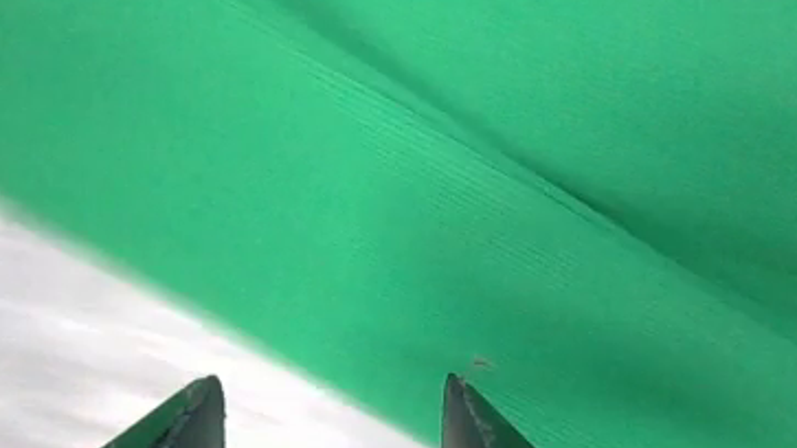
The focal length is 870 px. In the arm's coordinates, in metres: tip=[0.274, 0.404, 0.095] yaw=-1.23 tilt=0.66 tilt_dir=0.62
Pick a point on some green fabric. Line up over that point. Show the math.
Green fabric: at (613, 97)
Going straight down, the gripper lands at: (404, 300)
Offset right in the image ≈ 0.047 m
Offset up in the image ≈ 0.050 m
Image right, in the arm's axes = (cos(yaw), sin(yaw)) = (cos(-1.23), sin(-1.23)) = (0.334, -0.942)
Image up, in the arm's axes = (-sin(yaw), cos(yaw)) = (0.942, 0.334)
Move = offset right × image right + offset up × image up = 0.047 × (0.334, -0.942) + 0.050 × (0.942, 0.334) = (0.063, -0.028) m
Goal = tip + move = (0.274, 0.404) + (0.063, -0.028) = (0.337, 0.376) m
Distance to move = √(0.063² + (-0.028)²) = 0.069 m
Lined up already (within 0.02 m)? 0.069 ≥ 0.02, so no
